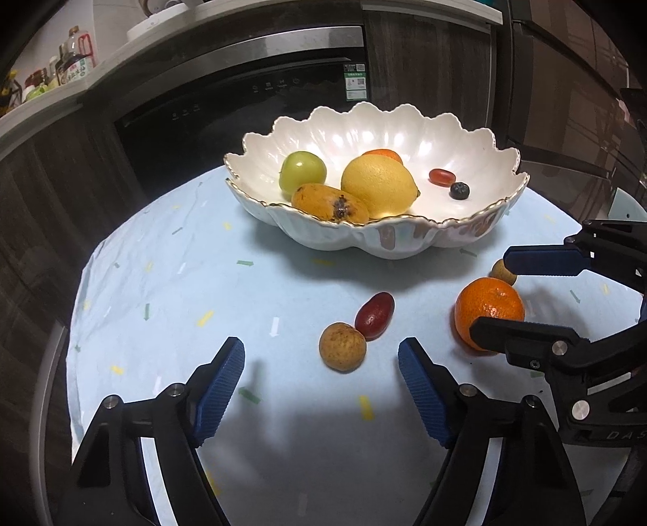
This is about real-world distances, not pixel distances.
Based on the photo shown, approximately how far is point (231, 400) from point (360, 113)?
359 millimetres

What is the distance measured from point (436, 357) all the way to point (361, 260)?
9.1 centimetres

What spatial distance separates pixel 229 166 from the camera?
195 mm

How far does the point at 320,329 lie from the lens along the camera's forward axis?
0.15 m

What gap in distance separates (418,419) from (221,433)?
10.8cm

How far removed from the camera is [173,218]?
0.27 m

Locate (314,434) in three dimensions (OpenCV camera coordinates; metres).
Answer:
(-0.003, 0.083, 0.111)

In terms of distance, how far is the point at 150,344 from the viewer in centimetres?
15.3

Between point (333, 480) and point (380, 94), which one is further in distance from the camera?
point (380, 94)

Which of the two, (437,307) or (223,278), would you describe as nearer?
(437,307)

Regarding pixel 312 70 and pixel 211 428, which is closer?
pixel 211 428

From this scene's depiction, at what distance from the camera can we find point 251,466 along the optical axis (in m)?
0.10

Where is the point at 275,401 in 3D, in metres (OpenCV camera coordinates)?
(-0.025, 0.071, 0.125)

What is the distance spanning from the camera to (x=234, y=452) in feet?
0.34

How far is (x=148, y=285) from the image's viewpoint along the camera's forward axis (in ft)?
0.64

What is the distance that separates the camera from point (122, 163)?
0.43m

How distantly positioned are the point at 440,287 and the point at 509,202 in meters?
0.08
